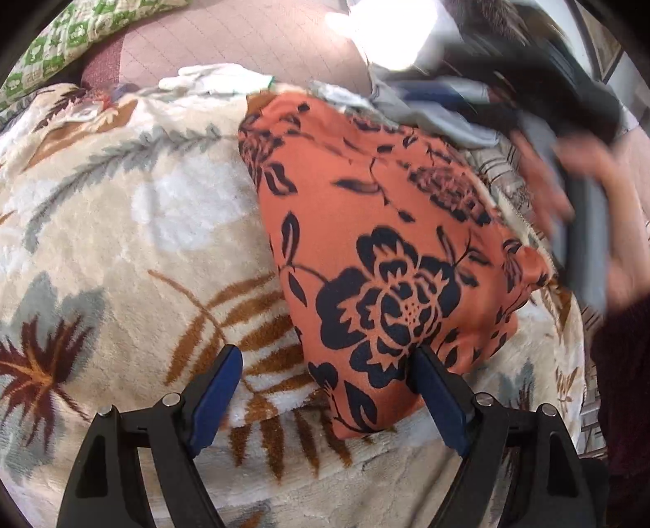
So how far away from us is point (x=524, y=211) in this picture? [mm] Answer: 416
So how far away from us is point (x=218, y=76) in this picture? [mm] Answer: 276
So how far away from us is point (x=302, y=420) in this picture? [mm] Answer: 111
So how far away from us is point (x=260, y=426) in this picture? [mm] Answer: 101
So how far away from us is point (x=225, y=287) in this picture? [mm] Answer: 139
